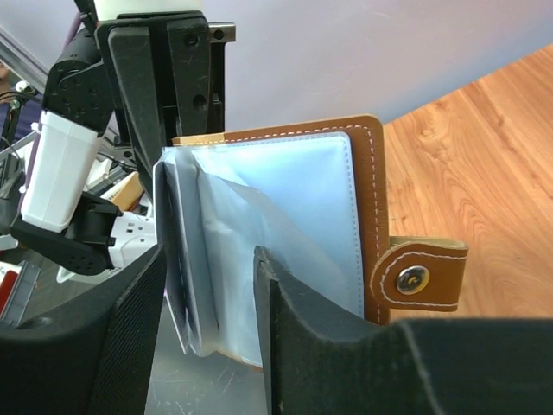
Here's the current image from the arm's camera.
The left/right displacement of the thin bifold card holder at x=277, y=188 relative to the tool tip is 2.6 centimetres right.
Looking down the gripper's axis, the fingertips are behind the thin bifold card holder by 1.4 centimetres.
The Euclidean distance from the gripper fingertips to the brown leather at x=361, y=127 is 7.3 centimetres.
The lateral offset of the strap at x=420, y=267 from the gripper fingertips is 7.7 centimetres right.
